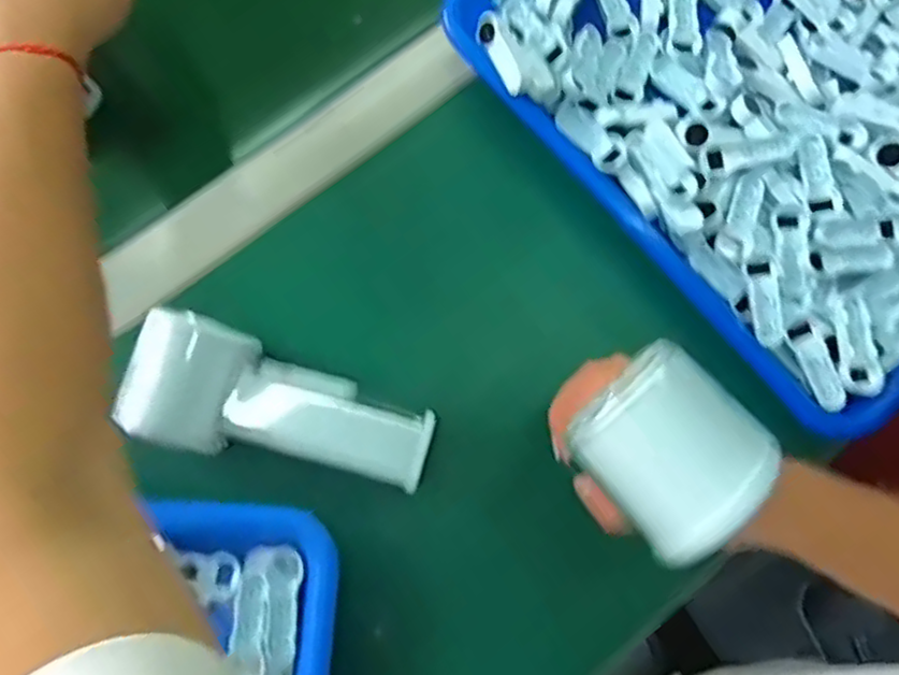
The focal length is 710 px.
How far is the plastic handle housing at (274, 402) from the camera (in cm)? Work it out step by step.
Opposite edges: (128, 362), (425, 464)
Physical span ≈ 15.7 cm
Apparent span = √((425 − 128)² + (464 − 362)²) = 314 px
Depth = focal length × physical span ÷ apparent span = 710 × 15.7 ÷ 314 = 35.5 cm
